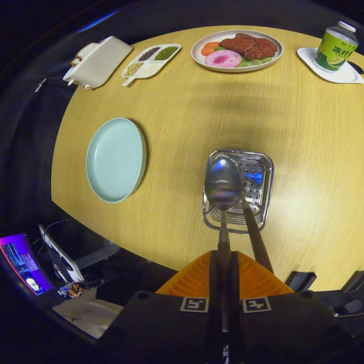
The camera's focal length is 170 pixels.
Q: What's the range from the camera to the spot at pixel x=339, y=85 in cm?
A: ~15.7 cm.
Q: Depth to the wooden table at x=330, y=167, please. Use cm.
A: ~19.2 cm.
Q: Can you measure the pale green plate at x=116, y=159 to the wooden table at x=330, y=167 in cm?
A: ~43.4 cm.
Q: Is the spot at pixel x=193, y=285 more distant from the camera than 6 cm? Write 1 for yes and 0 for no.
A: 1
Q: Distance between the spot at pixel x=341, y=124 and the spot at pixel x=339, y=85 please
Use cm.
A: ~11.3 cm.
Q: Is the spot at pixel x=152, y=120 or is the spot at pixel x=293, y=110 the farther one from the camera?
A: The spot at pixel x=152, y=120.
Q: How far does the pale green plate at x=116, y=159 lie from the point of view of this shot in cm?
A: ~37.3 cm.
